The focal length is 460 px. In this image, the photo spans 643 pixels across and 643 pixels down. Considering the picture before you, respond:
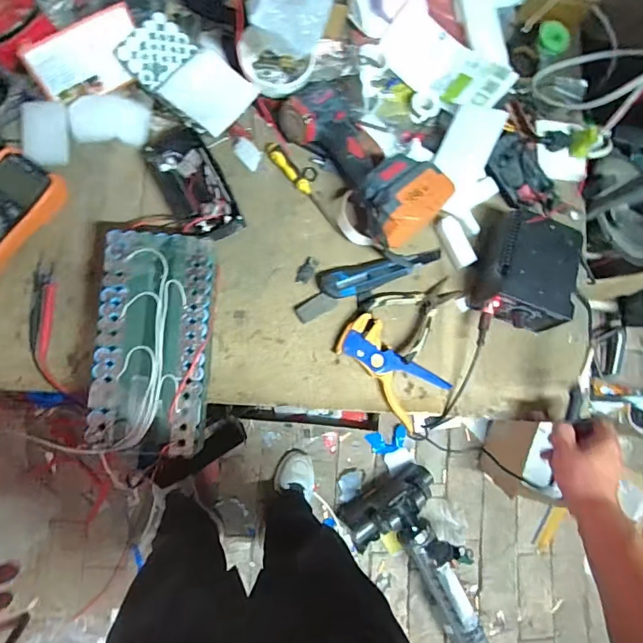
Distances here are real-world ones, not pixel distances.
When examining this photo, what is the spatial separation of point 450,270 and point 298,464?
0.802 meters

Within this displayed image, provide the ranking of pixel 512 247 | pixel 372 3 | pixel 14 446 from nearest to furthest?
pixel 512 247 → pixel 372 3 → pixel 14 446

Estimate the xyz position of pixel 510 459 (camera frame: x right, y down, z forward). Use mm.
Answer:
(558, 408, 1365)

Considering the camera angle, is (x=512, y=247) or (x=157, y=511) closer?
(x=512, y=247)

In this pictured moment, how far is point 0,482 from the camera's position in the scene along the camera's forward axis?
122.1cm

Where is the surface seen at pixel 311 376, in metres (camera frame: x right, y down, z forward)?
(-0.014, 0.078, 0.653)

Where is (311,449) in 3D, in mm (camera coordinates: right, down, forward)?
(-30, 371, 1344)

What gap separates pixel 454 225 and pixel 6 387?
0.653 meters

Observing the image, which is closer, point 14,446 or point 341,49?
point 341,49

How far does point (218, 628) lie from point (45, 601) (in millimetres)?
1085

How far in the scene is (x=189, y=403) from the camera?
56.0 cm

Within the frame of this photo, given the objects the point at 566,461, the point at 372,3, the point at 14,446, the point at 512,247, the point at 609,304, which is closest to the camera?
the point at 566,461

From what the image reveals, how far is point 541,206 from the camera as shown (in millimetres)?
718

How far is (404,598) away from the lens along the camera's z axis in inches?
51.87

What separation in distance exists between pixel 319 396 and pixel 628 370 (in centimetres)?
127.7

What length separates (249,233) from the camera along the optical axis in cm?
66.9

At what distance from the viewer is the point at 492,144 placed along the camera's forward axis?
0.668 m

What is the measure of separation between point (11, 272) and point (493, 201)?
69.4 centimetres

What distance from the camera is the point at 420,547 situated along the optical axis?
117.0cm

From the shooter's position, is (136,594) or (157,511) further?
(157,511)

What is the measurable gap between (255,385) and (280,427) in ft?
2.378

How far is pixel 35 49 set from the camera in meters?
0.595

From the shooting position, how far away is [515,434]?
1351mm
